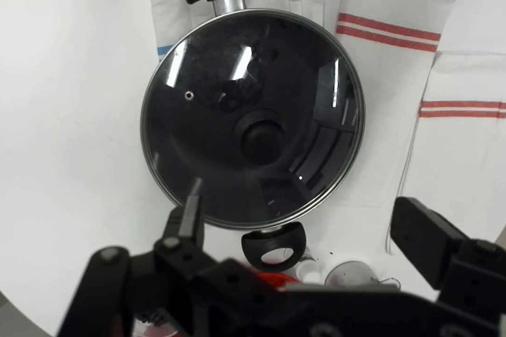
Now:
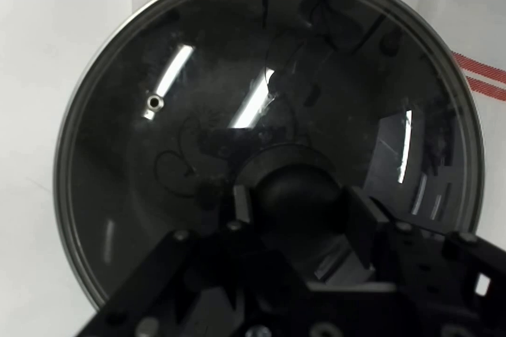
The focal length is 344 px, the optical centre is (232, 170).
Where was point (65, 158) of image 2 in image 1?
[145, 127]
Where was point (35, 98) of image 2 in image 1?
[99, 84]
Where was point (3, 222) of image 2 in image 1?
[92, 164]
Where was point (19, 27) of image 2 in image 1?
[81, 38]
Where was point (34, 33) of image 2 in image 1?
[92, 41]
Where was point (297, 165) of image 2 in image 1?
[266, 120]
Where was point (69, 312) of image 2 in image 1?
[141, 213]
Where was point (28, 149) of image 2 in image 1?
[100, 117]
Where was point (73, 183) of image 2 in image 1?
[150, 139]
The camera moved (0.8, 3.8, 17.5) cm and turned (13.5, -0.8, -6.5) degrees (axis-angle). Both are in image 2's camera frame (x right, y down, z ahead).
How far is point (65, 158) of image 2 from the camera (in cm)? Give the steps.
Match in image 1: (145, 127)
Lens distortion: small
With the camera's turn undone = (145, 127) rotated by (-13.5, 0.8, 6.5) degrees = (151, 199)
Parallax in x = 151 - 65 = 86 px
Pixels from centre = 151 - 232 = -81 px
Depth = (focal length * move right - pixels from centre * move ahead) / parallax = (344 * 0.8 - (-81) * 17.5) / 86 = (275.2 - (-1417.5)) / 86 = 1692.7 / 86 = 19.7 cm
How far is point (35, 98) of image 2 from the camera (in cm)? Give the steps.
Match in image 1: (99, 84)
Lens distortion: small
With the camera's turn undone = (99, 84) rotated by (-13.5, 0.8, 6.5) degrees = (115, 153)
Parallax in x = 115 - 35 = 80 px
Pixels from centre = 115 - 232 = -117 px
Depth = (focal length * move right - pixels from centre * move ahead) / parallax = (344 * 0.8 - (-117) * 17.5) / 80 = (275.2 - (-2047.5)) / 80 = 2322.7 / 80 = 29.0 cm
